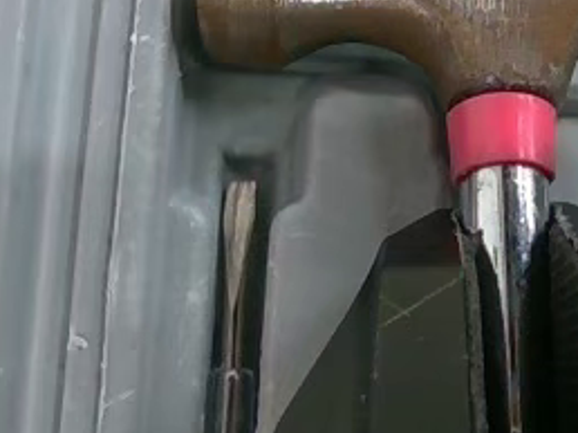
[request] Quick sanity check: the hammer near (471, 21) more than 60 millimeters out from the camera?
[reply] Yes.
[request] How far back from the lens is the point at (28, 346)?
[reply] 103 millimeters.
[request] Straight-line distance, the point at (3, 108) to the hammer near (471, 21)?
[reply] 54 millimeters.
[request] I'm trying to figure out if the point at (467, 387) or the point at (3, 108) is closer to the camera. Which?
[reply] The point at (467, 387).
